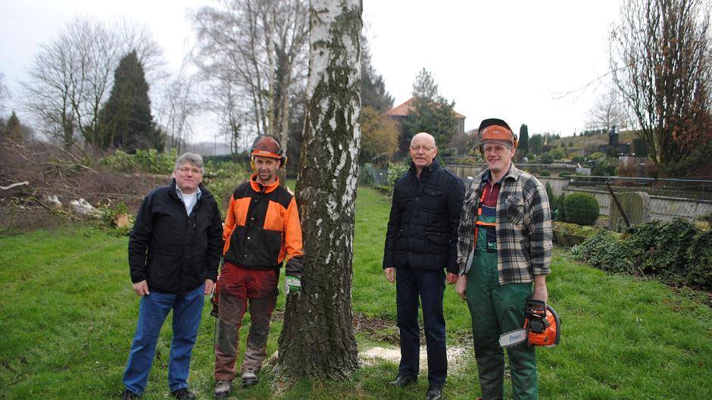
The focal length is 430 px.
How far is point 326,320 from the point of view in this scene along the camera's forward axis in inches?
139

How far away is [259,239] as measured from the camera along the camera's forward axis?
3467 mm

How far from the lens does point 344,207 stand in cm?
351

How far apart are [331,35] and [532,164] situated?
20112 mm

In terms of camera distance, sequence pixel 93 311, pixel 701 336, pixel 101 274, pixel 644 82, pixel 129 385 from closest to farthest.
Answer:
pixel 129 385
pixel 701 336
pixel 93 311
pixel 101 274
pixel 644 82

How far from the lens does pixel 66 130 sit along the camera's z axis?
22.7 m

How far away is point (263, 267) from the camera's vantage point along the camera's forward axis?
11.4 feet

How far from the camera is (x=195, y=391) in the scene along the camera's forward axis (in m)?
3.56

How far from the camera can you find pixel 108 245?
8828 millimetres

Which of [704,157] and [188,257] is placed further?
[704,157]

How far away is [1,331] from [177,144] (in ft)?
110

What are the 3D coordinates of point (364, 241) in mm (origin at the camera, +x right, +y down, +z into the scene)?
(206, 977, 10133)

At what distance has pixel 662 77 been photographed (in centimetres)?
1450

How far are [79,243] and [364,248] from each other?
5.94m

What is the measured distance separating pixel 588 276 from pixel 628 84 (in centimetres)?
1247

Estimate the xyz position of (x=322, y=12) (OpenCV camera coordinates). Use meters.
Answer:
(-0.27, -1.51, 3.46)

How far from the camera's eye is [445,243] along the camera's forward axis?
3.38m

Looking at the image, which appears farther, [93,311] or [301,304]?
[93,311]

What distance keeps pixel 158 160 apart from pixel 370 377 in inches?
586

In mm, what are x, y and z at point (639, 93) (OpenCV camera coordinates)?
(10421, -3910, 15727)

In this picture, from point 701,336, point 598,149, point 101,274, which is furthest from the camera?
point 598,149

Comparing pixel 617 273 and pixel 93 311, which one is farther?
pixel 617 273

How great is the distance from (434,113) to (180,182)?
3105 centimetres
